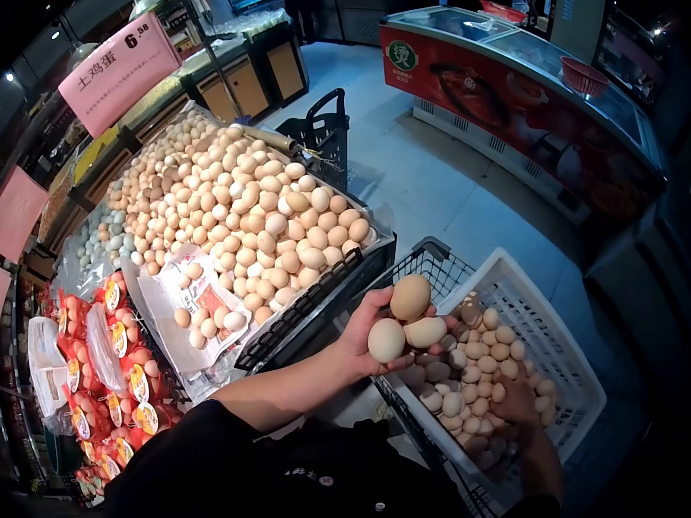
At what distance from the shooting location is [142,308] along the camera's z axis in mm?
568

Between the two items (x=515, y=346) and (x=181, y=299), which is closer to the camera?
(x=515, y=346)

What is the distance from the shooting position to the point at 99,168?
1.115m

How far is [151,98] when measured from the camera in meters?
1.287

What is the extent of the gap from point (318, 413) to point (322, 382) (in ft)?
3.293

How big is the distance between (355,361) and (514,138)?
61.96 inches

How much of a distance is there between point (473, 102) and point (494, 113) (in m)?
0.138

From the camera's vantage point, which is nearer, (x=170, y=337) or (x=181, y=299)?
(x=170, y=337)

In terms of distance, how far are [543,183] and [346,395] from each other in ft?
5.620

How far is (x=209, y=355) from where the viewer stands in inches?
22.43

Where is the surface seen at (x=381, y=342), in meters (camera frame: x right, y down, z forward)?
(0.039, 0.090, 0.274)

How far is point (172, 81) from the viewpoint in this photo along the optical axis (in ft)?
4.323

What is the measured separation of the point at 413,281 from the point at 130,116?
2229mm

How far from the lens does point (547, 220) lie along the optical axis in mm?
1386

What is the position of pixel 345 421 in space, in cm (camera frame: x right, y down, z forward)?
(0.5, 72.5, 102.6)

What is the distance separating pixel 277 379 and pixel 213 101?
2.018 meters

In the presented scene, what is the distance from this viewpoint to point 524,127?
3.516 feet

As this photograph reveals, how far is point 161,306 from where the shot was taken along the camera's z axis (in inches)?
23.42

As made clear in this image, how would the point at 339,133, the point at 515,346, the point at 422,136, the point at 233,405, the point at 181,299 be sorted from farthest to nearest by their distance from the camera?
the point at 422,136
the point at 339,133
the point at 181,299
the point at 515,346
the point at 233,405

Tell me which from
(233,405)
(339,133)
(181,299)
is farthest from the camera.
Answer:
(339,133)

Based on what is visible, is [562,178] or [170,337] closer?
[170,337]

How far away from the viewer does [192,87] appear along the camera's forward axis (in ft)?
4.499

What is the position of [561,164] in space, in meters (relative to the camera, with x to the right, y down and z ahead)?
(1.216, -0.512, 1.040)
